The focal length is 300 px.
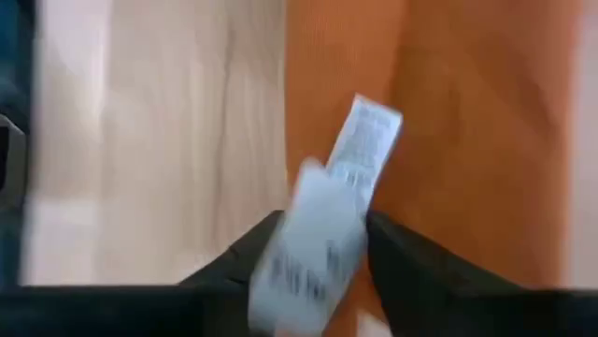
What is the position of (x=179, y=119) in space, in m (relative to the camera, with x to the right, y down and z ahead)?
(-0.059, -0.024, 0.149)

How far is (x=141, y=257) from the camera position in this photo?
6.02 inches

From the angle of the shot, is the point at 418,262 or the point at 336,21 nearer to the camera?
the point at 418,262

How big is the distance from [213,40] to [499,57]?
4.81 inches

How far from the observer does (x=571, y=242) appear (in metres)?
0.109

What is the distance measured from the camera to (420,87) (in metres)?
0.117

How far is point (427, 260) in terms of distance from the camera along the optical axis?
0.230 ft

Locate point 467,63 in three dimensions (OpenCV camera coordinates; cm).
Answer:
(6.4, -4.1, 11.6)

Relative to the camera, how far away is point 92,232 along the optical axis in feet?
0.524

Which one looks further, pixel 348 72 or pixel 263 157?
pixel 263 157

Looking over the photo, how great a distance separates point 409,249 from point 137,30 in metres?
0.164

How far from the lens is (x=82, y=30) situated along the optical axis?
162 millimetres

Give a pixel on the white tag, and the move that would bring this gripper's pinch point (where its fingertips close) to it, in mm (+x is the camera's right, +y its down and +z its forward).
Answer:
(360,154), offset (9, -23, -9)

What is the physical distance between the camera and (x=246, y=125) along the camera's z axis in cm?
14.1

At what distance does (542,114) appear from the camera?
0.109 meters

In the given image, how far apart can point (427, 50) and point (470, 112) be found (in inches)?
1.16

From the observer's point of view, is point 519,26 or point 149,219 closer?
point 519,26

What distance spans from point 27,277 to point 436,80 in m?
0.233
